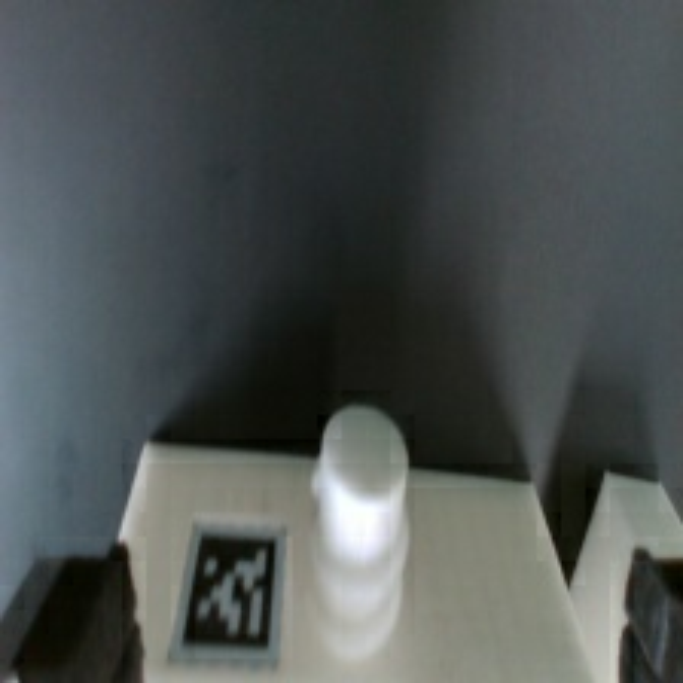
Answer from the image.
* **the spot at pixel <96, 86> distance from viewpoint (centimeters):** 11.3
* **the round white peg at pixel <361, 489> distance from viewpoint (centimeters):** 10.4
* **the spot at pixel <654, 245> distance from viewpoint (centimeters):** 13.3
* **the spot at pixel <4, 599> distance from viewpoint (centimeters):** 15.6
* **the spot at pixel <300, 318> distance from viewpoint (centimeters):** 13.3
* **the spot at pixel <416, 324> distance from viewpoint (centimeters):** 13.6
